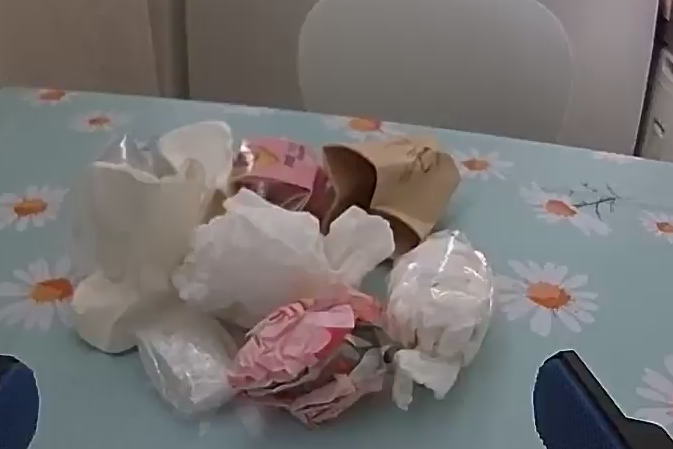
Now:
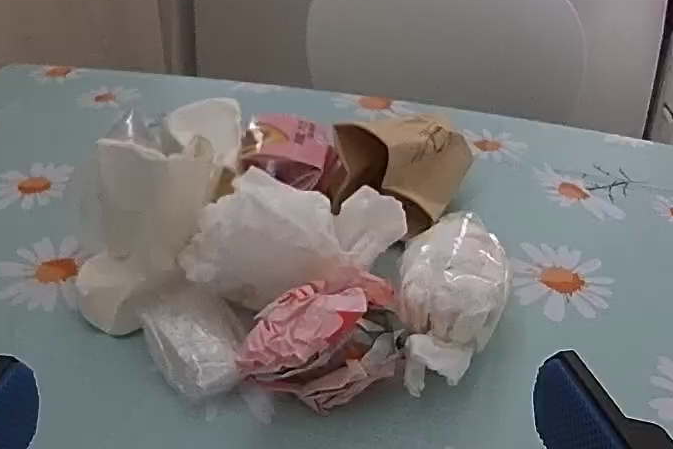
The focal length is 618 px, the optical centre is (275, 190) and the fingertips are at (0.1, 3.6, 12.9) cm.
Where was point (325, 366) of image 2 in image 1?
[314, 381]
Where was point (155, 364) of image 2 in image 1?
[149, 380]
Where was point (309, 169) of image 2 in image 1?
[299, 190]
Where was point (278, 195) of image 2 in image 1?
[268, 216]
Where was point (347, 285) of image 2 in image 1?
[335, 302]
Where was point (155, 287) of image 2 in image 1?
[149, 306]
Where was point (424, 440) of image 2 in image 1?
out of view
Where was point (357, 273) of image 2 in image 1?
[345, 291]
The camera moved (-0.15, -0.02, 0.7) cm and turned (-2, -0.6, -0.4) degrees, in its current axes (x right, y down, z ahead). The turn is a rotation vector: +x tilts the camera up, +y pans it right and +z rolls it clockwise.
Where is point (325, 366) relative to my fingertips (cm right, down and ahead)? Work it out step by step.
Match in image 1: (314, 381)
Lens distortion: small
Corrected for the turn = (314, 381) rotated by (2, 0.6, 0.4) degrees = (319, 358)
Parallax in y = 358 − 366 = -8 px, too small to triangulate
Estimated depth ≈ 19.6 cm
Right of the camera ≈ 1.6 cm
Down from the camera ≈ 5.8 cm
From the fingertips = (right, down, depth) − fingertips = (1.6, 5.8, 19.6) − (0.1, 3.6, 12.9) = (1.5, 2.2, 6.7) cm
Would the fingertips close on that exact spot? no
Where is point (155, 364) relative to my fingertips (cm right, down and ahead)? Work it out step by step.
Match in image 1: (149, 380)
Lens distortion: small
Corrected for the turn = (149, 380) rotated by (2, 0.6, 0.4) degrees = (156, 355)
Parallax in y = 355 − 364 = -9 px, too small to triangulate
Estimated depth ≈ 23.2 cm
Right of the camera ≈ -4.7 cm
Down from the camera ≈ 6.8 cm
From the fingertips = (right, down, depth) − fingertips = (-4.7, 6.8, 23.2) − (0.1, 3.6, 12.9) = (-4.8, 3.2, 10.3) cm
Would the fingertips close on that exact spot? no
